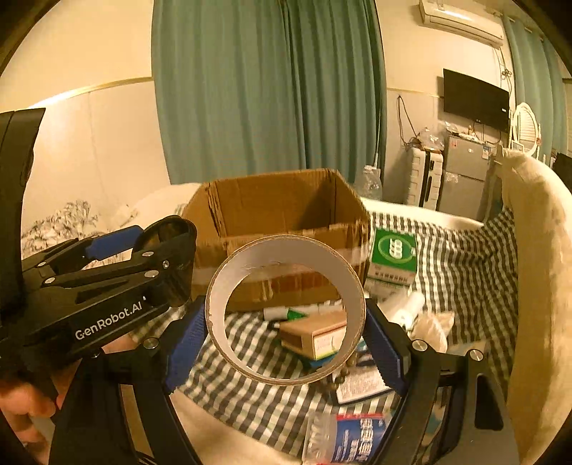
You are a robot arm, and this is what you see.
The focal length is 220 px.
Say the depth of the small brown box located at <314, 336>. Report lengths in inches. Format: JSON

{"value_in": 8.0}

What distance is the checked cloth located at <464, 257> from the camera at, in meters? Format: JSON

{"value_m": 0.343}

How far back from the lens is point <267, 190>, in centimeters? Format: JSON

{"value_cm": 43.6}

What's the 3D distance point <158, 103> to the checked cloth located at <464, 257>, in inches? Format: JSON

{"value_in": 46.1}

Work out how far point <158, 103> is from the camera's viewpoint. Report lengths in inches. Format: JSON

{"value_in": 27.6}

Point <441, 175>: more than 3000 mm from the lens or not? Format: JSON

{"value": false}

